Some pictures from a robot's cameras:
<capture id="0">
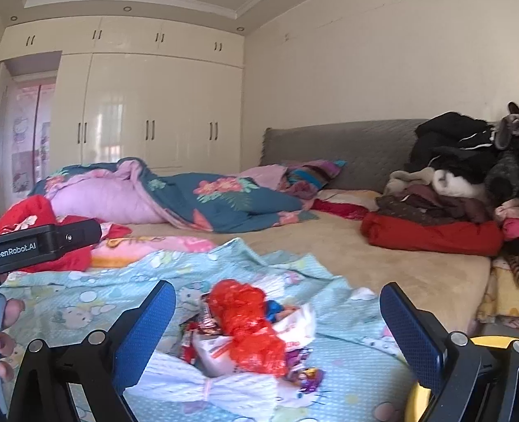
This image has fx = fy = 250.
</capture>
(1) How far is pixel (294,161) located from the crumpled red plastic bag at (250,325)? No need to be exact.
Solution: 1968mm
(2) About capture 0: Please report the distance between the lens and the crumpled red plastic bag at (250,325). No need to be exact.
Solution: 268mm
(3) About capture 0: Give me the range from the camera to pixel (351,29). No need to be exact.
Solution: 1717mm
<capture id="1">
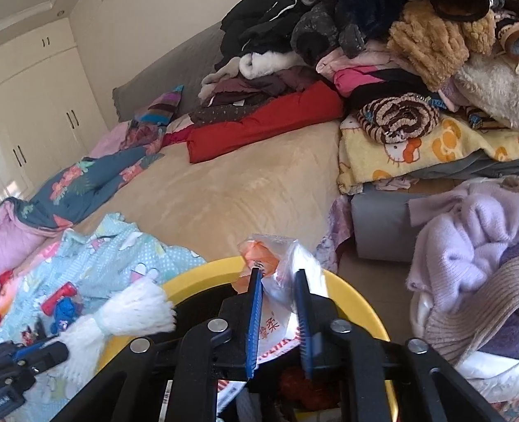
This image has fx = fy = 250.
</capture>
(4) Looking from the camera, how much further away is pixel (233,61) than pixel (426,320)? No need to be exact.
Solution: 542mm
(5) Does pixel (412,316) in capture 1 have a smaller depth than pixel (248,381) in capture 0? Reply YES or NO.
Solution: NO
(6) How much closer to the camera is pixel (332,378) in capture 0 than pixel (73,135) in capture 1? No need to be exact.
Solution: 2078mm
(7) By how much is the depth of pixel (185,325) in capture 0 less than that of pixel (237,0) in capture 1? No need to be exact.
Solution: 852mm
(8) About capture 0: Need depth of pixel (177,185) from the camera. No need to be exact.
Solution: 1187mm
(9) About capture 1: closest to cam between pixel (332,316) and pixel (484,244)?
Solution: pixel (332,316)
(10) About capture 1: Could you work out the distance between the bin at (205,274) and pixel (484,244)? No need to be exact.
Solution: 405mm
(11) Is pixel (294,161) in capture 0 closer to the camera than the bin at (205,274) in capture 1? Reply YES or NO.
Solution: NO
